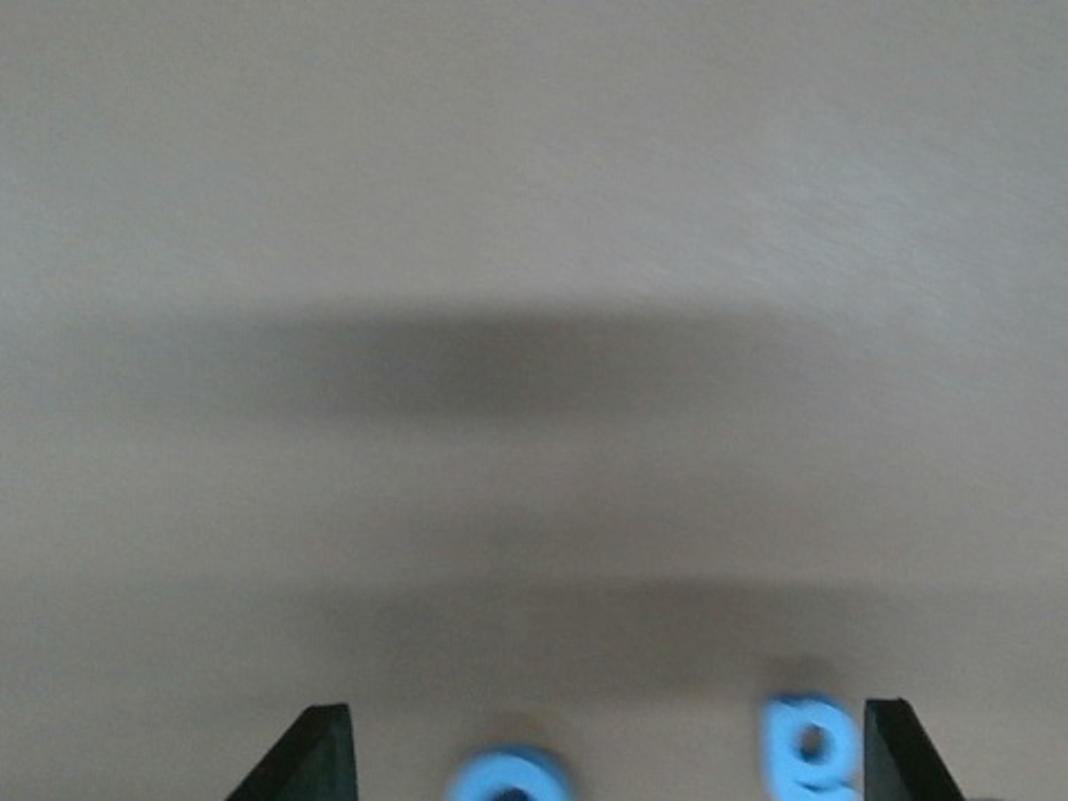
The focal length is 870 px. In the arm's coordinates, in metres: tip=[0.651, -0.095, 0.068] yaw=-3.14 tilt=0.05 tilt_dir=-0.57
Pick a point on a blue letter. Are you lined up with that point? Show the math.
Blue letter: pixel (809, 732)
Spot straight below the gripper: (636, 596)
Gap right in the image: about 0.047 m
Gap up in the image: about -0.038 m
Image right, in the arm's axes = (cos(yaw), sin(yaw)) = (cos(-3.14), sin(-3.14)) = (-1.000, -0.002)
Image up, in the arm's axes = (-sin(yaw), cos(yaw)) = (0.002, -1.000)
Move = gap right * image right + gap up * image up = 0.047 * (-1.000, -0.002) + (-0.038) * (0.002, -1.000) = (-0.047, 0.038) m
Goal = tip + move = (0.651, -0.095) + (-0.047, 0.038) = (0.604, -0.057) m
Distance to move = sqrt((-0.047)^2 + 0.038^2) = 0.060 m
Lined up (within 0.02 m)? 0.060 >= 0.02, so no
